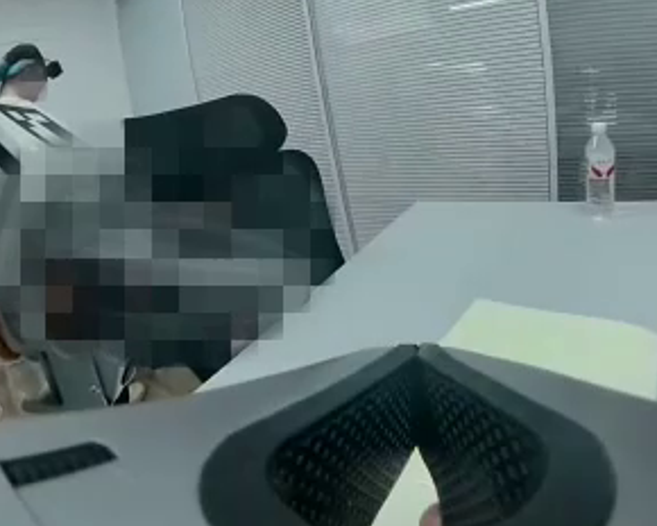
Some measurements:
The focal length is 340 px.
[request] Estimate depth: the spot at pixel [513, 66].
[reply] 1.012 m
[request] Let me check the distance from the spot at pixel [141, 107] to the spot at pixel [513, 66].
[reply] 2.891 m
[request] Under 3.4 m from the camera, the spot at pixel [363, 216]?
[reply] Yep
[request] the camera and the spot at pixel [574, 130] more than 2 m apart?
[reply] Nope
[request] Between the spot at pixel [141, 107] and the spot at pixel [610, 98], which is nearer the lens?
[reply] The spot at pixel [610, 98]
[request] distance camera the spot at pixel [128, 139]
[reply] 0.548 m
